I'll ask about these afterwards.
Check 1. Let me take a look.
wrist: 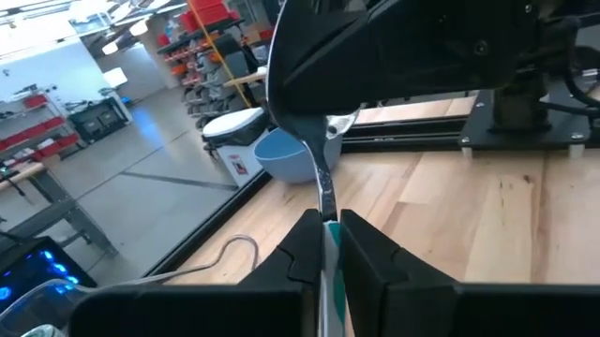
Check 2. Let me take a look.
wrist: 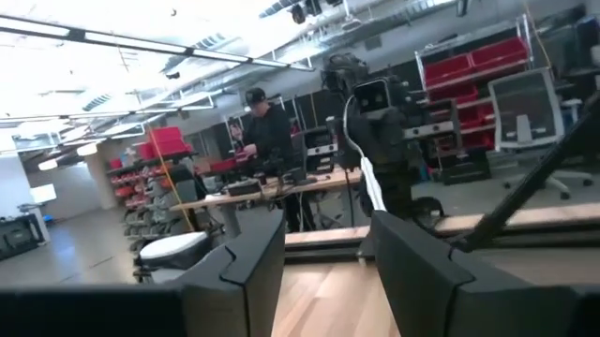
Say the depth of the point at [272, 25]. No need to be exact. 14 ft
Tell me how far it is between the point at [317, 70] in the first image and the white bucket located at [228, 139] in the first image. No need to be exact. 6 ft
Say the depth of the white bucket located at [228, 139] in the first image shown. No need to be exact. 6 ft
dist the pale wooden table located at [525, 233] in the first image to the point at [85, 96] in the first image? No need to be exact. 19 ft
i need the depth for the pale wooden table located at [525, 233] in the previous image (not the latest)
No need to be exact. 1 ft
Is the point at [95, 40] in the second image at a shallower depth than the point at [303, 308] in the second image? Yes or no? no
